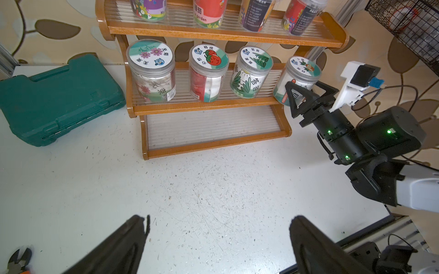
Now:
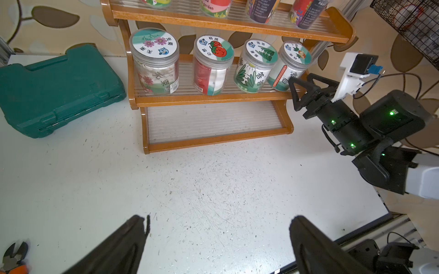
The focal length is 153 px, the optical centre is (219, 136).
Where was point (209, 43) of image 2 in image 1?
[204, 52]
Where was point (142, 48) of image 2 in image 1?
[138, 60]
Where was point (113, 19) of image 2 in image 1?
[110, 34]
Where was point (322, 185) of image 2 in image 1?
[321, 187]
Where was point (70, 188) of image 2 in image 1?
[71, 194]
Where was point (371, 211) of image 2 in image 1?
[372, 212]
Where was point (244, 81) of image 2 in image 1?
[240, 87]
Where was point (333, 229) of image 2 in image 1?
[332, 232]
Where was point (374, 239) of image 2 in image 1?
[375, 242]
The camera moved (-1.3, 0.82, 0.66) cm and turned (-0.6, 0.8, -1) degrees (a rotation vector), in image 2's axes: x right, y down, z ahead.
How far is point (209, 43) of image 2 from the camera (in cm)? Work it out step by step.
In image 1: (204, 52)
Lens distortion: small, but non-square pixels can throw off triangulation
Estimated depth ≈ 30.8 cm
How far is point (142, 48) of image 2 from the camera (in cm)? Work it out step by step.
In image 1: (138, 60)
Lens distortion: small, but non-square pixels can throw off triangulation
Estimated depth ≈ 26.1 cm
